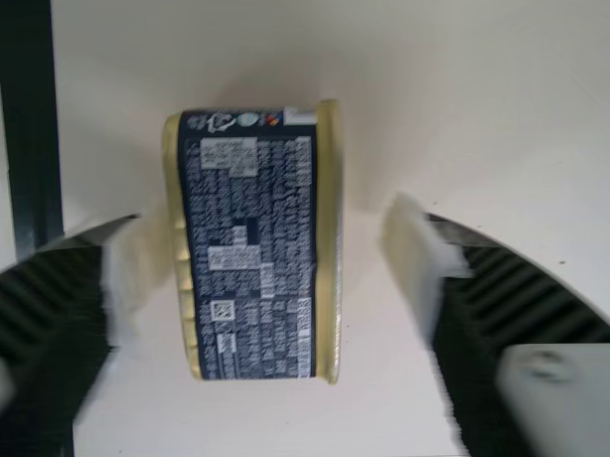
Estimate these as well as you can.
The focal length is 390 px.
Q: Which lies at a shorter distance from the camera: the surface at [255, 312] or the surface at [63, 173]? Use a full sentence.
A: Of the surface at [255, 312] and the surface at [63, 173], the one in front from the camera's view is the surface at [255, 312].
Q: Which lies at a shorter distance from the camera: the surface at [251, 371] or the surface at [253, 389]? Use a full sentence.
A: Of the surface at [251, 371] and the surface at [253, 389], the one in front from the camera's view is the surface at [251, 371].
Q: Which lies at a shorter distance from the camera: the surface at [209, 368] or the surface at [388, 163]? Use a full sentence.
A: Of the surface at [209, 368] and the surface at [388, 163], the one in front from the camera's view is the surface at [209, 368].
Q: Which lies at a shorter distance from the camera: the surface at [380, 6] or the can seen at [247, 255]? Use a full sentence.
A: Of the surface at [380, 6] and the can seen at [247, 255], the one in front from the camera's view is the can seen at [247, 255].
